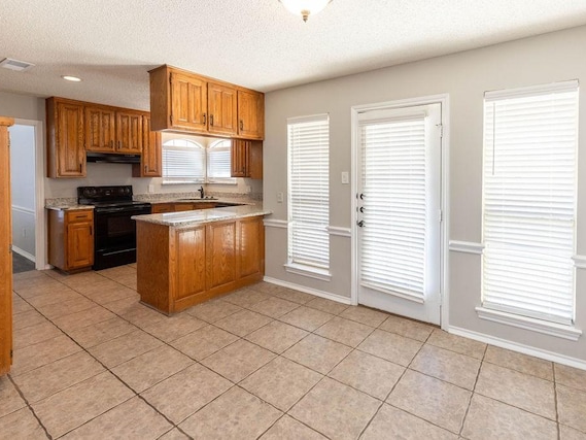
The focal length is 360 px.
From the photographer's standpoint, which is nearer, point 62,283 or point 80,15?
point 80,15

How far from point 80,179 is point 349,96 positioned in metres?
4.32

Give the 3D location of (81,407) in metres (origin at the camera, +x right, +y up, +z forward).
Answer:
(-1.24, -1.10, 2.12)

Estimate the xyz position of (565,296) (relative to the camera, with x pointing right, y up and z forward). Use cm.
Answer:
(200, -56, 257)

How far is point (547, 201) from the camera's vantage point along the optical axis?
8.54 feet

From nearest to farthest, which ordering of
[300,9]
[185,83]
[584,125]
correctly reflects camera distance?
[300,9] < [584,125] < [185,83]

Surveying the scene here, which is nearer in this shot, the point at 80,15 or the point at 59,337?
the point at 80,15

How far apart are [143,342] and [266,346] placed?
1.01m

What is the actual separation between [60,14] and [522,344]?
4.11 m

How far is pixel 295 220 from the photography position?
14.1 ft

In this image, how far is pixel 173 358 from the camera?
2.70m

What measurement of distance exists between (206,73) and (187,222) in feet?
5.06

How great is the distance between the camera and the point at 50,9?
2.37 meters

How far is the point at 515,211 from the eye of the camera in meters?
2.75

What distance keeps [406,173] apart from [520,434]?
2.11 metres

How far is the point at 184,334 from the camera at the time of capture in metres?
3.10

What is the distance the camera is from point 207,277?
3906 millimetres

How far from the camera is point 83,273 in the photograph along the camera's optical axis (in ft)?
16.6

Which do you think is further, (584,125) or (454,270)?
(454,270)

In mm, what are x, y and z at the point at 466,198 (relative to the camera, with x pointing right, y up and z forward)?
(1454, 181, 2961)

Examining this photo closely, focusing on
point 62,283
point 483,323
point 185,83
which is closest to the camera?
point 483,323

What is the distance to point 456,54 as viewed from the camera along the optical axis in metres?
2.96

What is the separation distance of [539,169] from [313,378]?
2.24m
